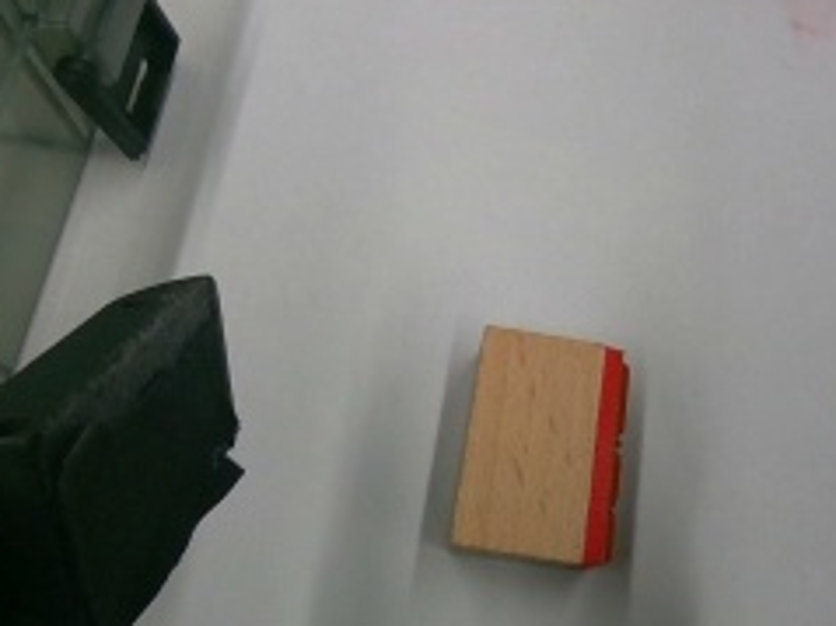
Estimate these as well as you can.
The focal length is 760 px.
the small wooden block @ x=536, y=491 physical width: 22 mm
